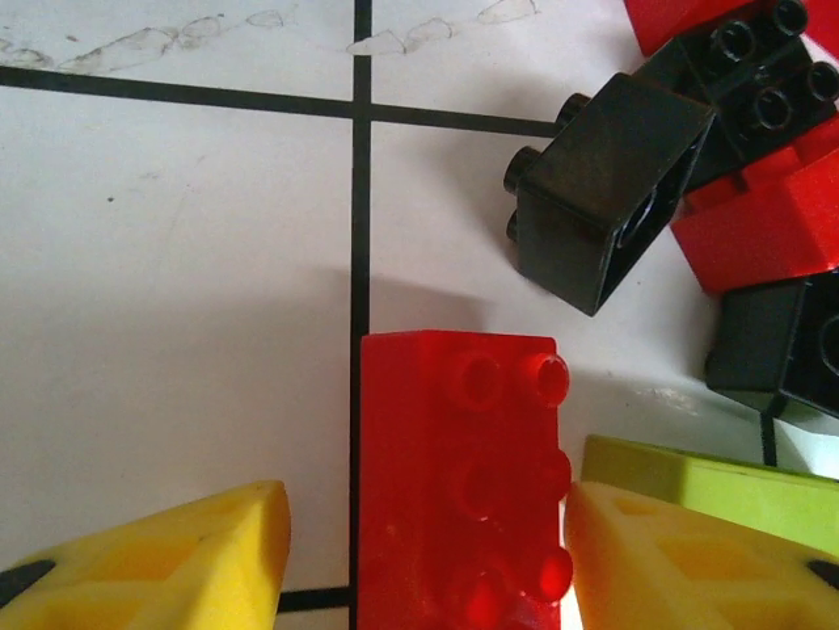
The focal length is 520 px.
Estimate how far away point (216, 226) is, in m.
0.103
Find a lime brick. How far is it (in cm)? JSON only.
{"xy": [708, 492], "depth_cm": 9.2}
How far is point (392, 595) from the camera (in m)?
0.082
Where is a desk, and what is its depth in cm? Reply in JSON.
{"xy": [172, 290], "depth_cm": 10.0}
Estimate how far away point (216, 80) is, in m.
0.106
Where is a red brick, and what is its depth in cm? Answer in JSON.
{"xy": [459, 474], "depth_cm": 8.0}
